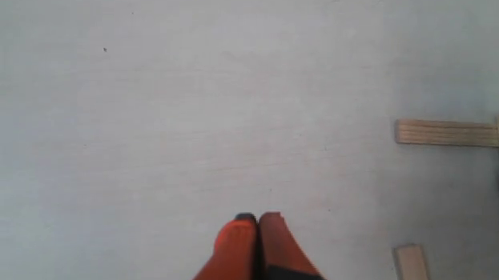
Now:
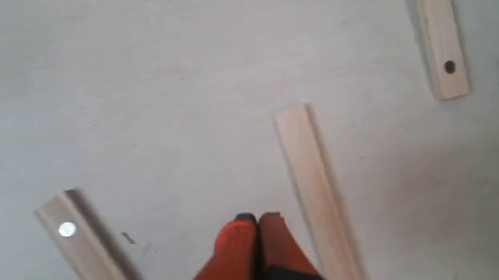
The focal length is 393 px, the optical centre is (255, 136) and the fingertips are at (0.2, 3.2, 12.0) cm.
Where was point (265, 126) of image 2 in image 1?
[389, 258]
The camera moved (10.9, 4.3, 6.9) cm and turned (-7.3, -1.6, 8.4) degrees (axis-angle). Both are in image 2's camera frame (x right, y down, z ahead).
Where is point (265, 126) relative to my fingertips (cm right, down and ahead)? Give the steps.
Match in image 1: (389, 258)
Lens distortion: small
Corrected for the turn = (389, 258) rotated by (7.3, 1.6, -8.4) degrees = (410, 185)
Disparity in x = 410 - 265 = 145 px
Pixels from centre = 410 - 255 = 155 px
Depth = (focal length * move right - pixels from centre * move ahead) / disparity = (393 * 10.9 - 155 * 6.9) / 145 = (4283.7 - 1069.5) / 145 = 3214.2 / 145 = 22.2 cm
Right of the camera = (x - centre x) * depth / focal length = (265 - 255) * 22.2 / 393 = 0.6 cm
Down from the camera = (y - centre y) * depth / focal length = (126 - 136) * 22.2 / 393 = -0.6 cm
Offset = (right, down, depth) - fingertips = (0.6, -0.6, 22.2) - (0.2, 3.2, 12.0) = (0.4, -3.8, 10.2) cm
If I closed now, would that point be between the fingertips? no
